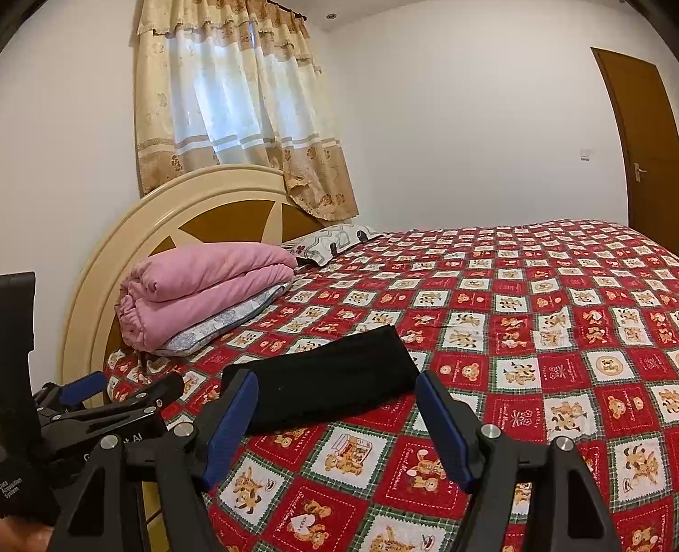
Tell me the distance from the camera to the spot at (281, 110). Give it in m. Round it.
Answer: 1.5
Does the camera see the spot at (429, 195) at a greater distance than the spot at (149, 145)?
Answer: yep
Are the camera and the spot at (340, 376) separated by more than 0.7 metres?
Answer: nope
